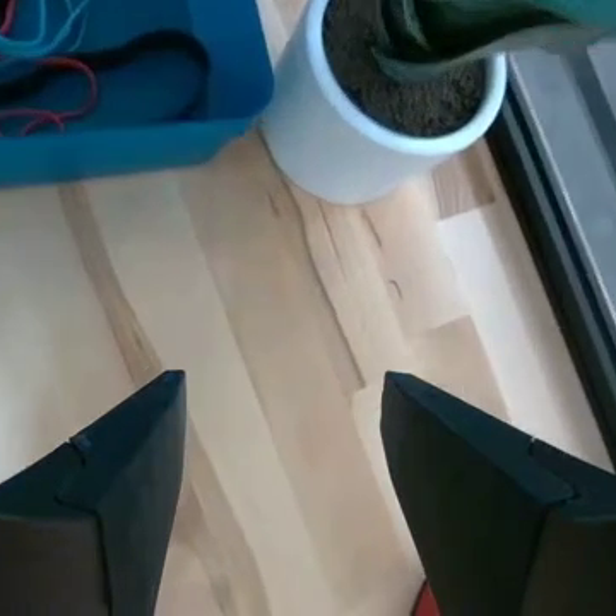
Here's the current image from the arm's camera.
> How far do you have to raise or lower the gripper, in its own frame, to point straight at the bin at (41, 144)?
Up by 4.0 cm.
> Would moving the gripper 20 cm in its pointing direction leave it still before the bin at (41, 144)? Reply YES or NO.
NO.
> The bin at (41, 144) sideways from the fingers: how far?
Left by 8.6 cm.
